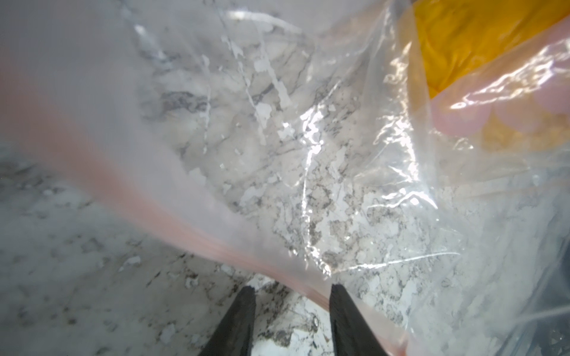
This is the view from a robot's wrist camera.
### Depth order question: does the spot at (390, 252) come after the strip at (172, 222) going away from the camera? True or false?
true

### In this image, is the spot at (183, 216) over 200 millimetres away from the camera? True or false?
false

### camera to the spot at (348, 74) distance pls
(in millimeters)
121 millimetres

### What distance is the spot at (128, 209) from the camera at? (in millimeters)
77 millimetres

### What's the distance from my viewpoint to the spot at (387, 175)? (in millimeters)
137 millimetres

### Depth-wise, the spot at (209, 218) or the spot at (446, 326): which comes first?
the spot at (209, 218)

